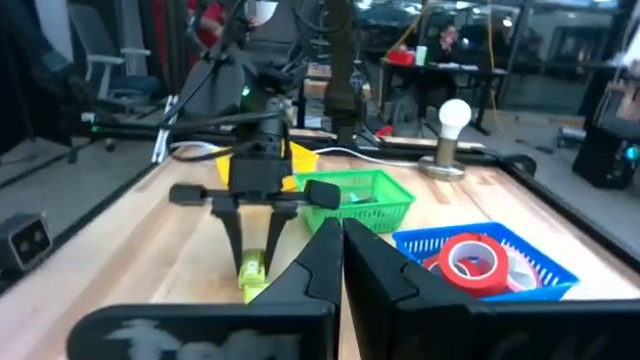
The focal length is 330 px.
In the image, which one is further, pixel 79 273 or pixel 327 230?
pixel 79 273

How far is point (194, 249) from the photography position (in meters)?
0.412

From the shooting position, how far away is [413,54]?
3.975 metres

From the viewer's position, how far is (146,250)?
403mm

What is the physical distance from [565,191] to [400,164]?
288.9 cm

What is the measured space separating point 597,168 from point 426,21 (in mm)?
2427

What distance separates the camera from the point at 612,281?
1.366ft

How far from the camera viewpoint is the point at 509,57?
165.50 inches

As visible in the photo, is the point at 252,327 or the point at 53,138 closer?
the point at 252,327

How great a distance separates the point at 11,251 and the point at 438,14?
4592 mm

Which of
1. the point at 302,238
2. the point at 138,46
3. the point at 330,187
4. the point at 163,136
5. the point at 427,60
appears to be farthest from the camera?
the point at 427,60

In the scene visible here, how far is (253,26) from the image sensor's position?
1.215 ft

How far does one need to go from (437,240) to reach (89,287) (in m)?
0.382

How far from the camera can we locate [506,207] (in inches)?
23.10

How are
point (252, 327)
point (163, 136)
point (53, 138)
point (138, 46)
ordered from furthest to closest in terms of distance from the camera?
point (138, 46), point (53, 138), point (163, 136), point (252, 327)

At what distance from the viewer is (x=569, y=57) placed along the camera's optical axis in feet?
13.276

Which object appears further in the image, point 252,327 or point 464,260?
point 464,260

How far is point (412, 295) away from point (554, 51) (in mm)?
5174

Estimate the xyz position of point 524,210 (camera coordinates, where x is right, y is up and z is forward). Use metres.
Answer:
(0.357, -0.053, 0.580)

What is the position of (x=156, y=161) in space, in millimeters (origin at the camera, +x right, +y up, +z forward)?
(-321, 37, 651)

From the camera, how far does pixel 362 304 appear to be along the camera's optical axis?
8.2cm

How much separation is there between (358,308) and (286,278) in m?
0.028

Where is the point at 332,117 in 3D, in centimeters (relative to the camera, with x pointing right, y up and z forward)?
(2.9, 14.1, 75.2)
